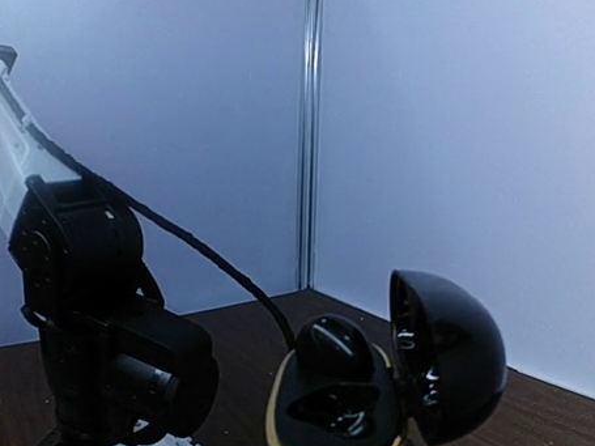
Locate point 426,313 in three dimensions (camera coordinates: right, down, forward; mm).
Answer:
(24, 17, 80)

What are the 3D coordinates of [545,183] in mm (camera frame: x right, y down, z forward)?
(364, -58, 580)

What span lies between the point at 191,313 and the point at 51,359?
2.060 feet

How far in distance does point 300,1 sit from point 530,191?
670 mm

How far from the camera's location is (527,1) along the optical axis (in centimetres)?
56.3

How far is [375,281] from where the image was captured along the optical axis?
2.888 ft

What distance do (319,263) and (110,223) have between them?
30.73 inches

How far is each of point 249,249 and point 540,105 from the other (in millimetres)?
651

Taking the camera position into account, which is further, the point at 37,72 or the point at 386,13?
the point at 386,13

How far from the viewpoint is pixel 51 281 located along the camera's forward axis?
0.232 m

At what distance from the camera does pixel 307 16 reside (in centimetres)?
95.3

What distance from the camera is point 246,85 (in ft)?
2.946

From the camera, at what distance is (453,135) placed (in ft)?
2.324

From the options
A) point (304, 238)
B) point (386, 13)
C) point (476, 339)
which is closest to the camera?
point (476, 339)

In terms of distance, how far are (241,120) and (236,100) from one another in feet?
0.150

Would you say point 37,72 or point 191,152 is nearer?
point 37,72

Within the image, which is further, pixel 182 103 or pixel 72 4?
pixel 182 103

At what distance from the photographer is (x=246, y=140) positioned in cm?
92.1

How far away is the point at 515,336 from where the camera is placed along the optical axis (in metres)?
0.633

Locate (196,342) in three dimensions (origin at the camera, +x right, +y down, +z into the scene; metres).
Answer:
(-0.059, 0.069, 0.249)

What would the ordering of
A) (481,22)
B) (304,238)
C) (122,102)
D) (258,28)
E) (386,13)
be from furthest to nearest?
(304,238) > (258,28) > (386,13) > (122,102) > (481,22)

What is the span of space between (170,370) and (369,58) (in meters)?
0.773

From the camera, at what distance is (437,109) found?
73.1 centimetres
